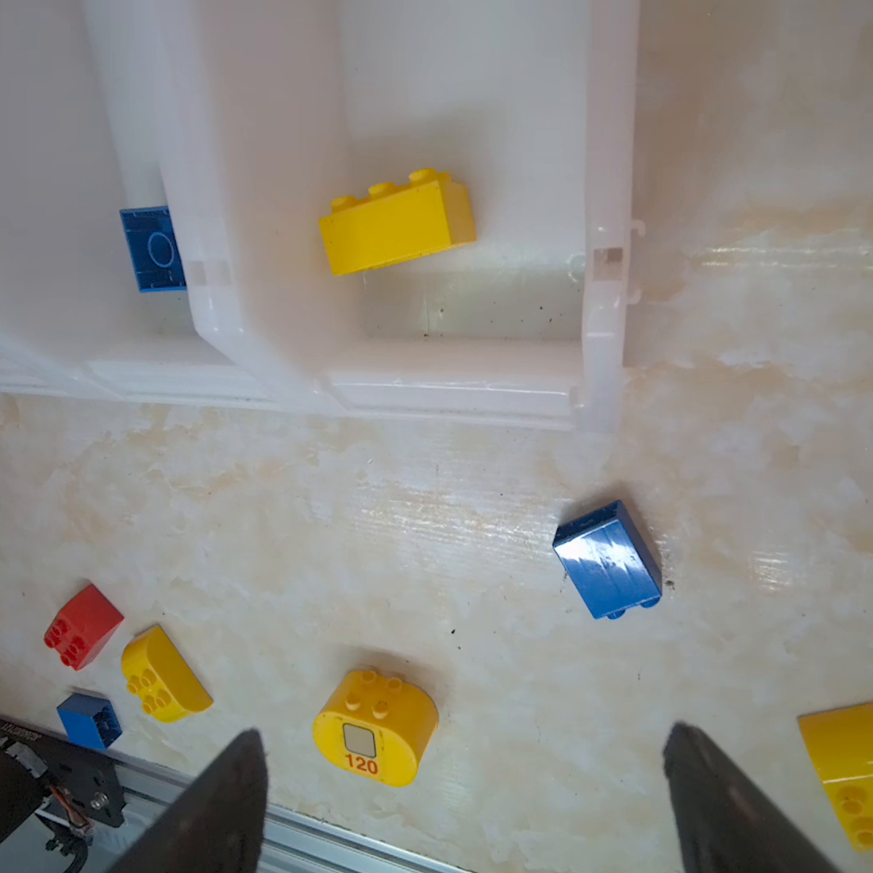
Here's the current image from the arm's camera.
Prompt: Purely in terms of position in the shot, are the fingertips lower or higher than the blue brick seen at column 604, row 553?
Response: lower

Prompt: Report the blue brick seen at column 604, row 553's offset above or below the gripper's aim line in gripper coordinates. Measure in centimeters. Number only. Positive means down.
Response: 4.6

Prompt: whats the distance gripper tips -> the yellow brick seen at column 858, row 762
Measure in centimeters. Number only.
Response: 21.3

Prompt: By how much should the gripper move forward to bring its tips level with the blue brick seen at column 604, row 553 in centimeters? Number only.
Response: 11.9

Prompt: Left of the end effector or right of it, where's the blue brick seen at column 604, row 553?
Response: right

